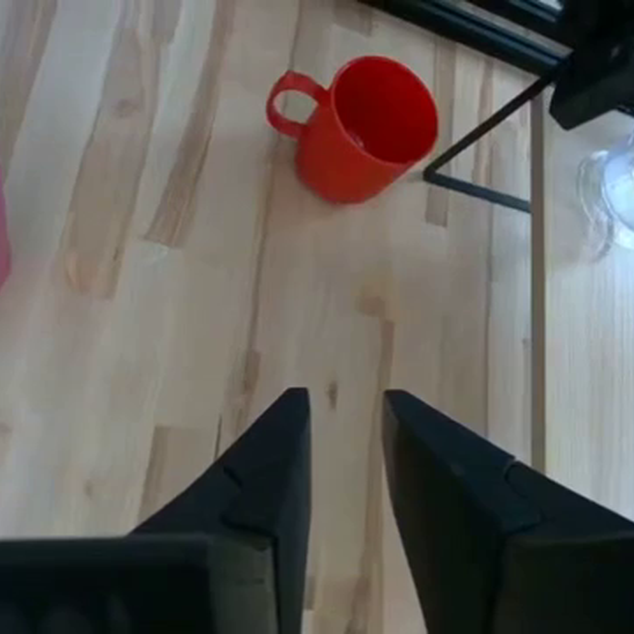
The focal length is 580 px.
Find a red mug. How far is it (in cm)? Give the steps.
Location: (368, 131)
Edge pixels: (296, 153), (421, 84)
Size in pixels = √((421 - 296)² + (153 - 84)²) = 143 px
Real size ≈ 10.6 cm
Depth = focal length × real size / size in pixels = 580 × 10.6 / 143 = 43.0 cm
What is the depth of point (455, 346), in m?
0.496
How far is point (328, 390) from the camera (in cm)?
44.5
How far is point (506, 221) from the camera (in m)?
0.546
